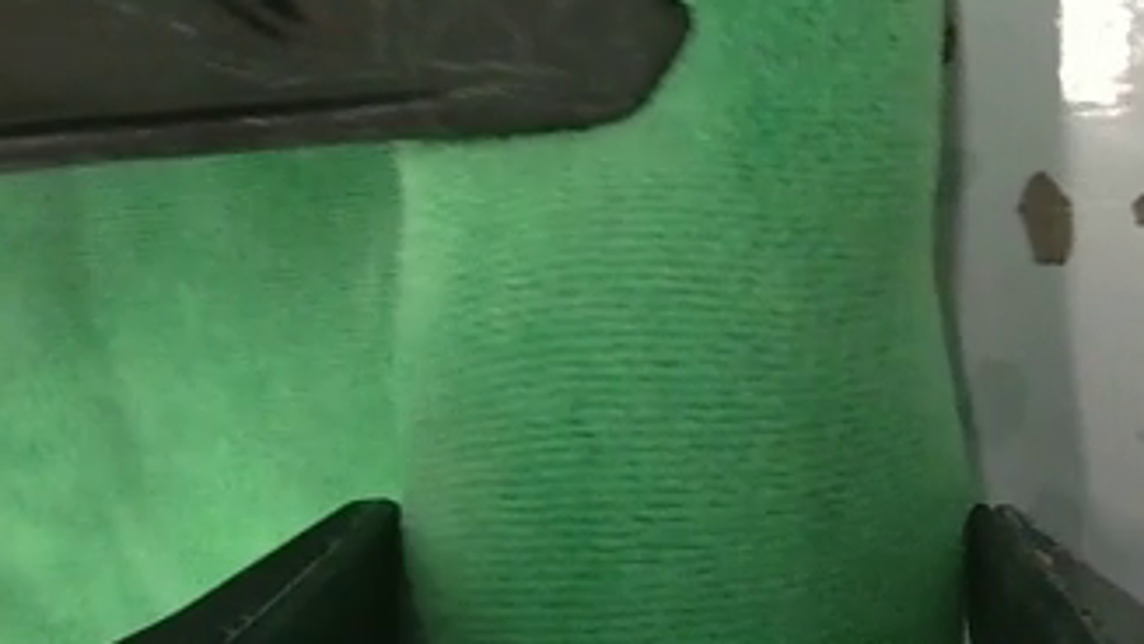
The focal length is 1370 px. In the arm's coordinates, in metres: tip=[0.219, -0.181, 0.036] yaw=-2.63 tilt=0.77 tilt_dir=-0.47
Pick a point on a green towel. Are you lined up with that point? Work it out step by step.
Green towel: pixel (673, 449)
Spot straight below the gripper: (685, 530)
Offset right in the image: about 0.011 m
Offset up in the image: about 0.017 m
Image right, in the arm's axes = (cos(yaw), sin(yaw)) = (cos(-2.63), sin(-2.63)) = (-0.872, -0.490)
Image up, in the arm's axes = (-sin(yaw), cos(yaw)) = (0.490, -0.872)
Move = offset right * image right + offset up * image up = 0.011 * (-0.872, -0.490) + 0.017 * (0.490, -0.872) = (-0.001, -0.020) m
New position = tip + move = (0.219, -0.181) + (-0.001, -0.020) = (0.218, -0.201) m
Distance to move = sqrt((-0.001)^2 + (-0.020)^2) = 0.02002 m
Lined up (within 0.02 m)? 0.02002 >= 0.02, so no
